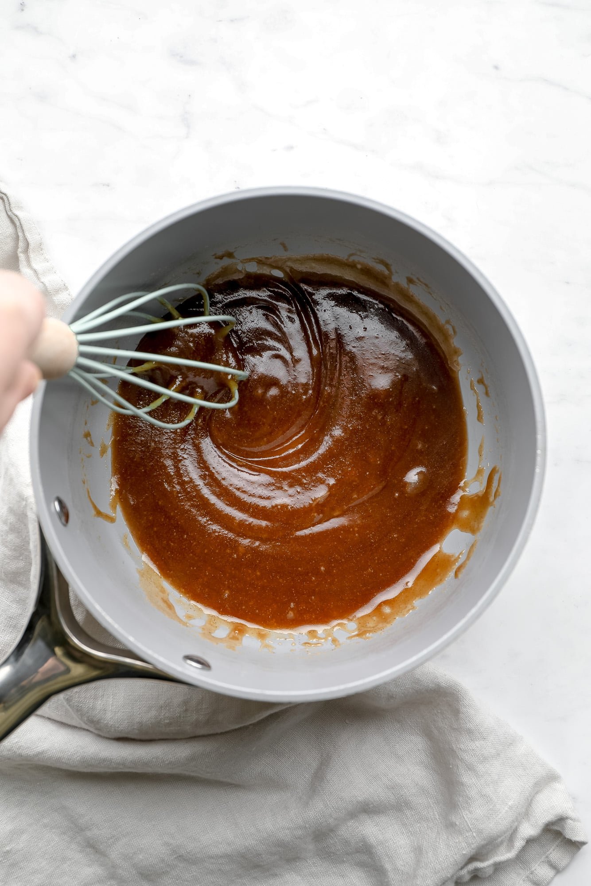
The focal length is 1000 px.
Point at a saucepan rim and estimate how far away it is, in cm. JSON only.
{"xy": [481, 597], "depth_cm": 41.9}
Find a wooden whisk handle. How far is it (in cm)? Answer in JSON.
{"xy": [54, 349], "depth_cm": 37.3}
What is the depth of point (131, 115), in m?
0.509
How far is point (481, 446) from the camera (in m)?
0.486
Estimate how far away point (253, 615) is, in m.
0.490
